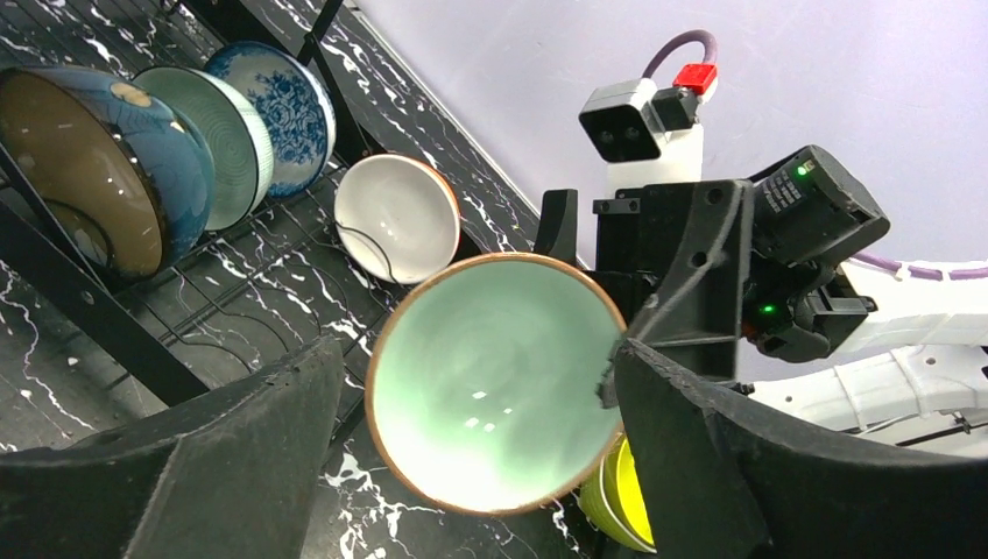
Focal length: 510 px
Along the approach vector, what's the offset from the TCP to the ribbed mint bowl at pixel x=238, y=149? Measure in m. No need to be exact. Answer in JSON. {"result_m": 0.20}
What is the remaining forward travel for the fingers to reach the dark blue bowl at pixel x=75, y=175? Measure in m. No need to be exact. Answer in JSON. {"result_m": 0.13}
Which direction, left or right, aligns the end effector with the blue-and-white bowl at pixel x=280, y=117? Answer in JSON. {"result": "left"}
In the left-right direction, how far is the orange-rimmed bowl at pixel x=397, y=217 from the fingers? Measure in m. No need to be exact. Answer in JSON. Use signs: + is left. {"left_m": 0.08}
